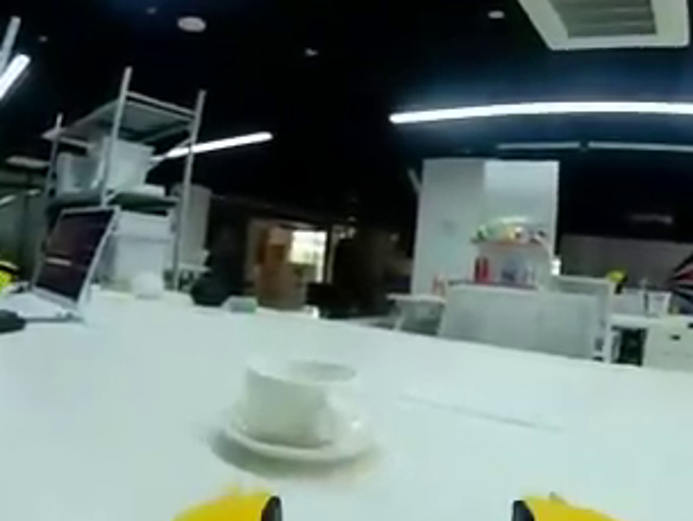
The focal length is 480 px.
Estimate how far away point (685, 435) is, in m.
0.501
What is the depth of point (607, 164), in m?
5.098
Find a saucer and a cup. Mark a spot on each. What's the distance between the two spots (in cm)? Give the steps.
Saucer: pixel (351, 444), depth: about 41.9 cm
Cup: pixel (296, 399), depth: about 38.1 cm
Offset across the image: about 6.7 cm
Depth offset = 41.9 - 38.1 = 3.8 cm
Distance = sqrt(offset across the image^2 + depth offset^2) = sqrt(6.7^2 + 3.8^2) = 7.7 cm
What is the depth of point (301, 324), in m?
1.298
